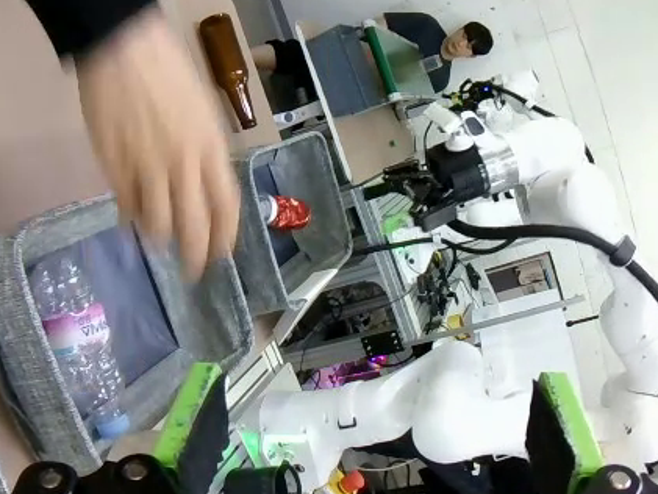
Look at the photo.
**Measure the straight-line distance from pixel x=327, y=341 to pixel x=283, y=5.
[a] 2.3 m [b] 0.5 m [c] 1.1 m**
[a]

**Pixel x=327, y=341 — depth?
[a] 2.3 m [b] 4.5 m [c] 8.9 m**
[a]

**how far apart pixel x=382, y=221 and pixel x=430, y=319
[a] 0.5 m [b] 0.8 m**
[a]

